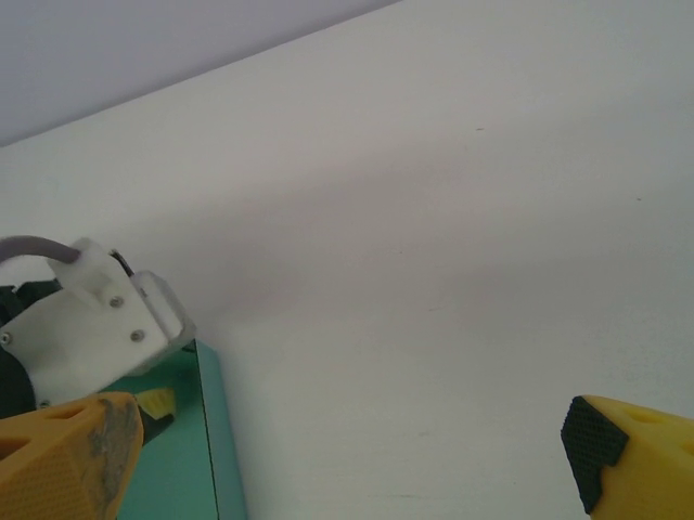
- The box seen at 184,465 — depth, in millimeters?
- 294 mm
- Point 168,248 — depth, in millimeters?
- 416 mm
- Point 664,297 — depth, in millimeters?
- 239 mm
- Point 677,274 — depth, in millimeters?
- 242 mm
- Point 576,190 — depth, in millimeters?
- 291 mm
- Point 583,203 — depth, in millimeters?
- 284 mm
